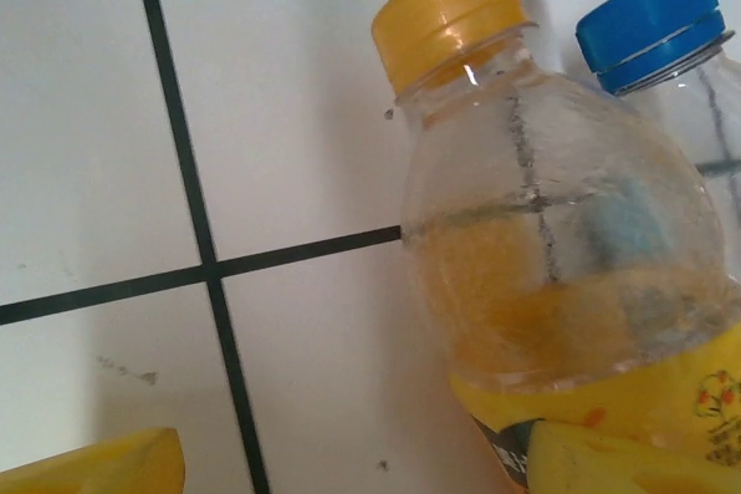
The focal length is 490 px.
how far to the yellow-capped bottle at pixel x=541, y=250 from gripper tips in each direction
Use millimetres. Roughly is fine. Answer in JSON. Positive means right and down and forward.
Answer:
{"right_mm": 33, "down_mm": -36, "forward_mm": 11}
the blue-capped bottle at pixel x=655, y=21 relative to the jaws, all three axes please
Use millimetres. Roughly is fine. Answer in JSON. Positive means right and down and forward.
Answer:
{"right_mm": 70, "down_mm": -73, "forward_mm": 59}
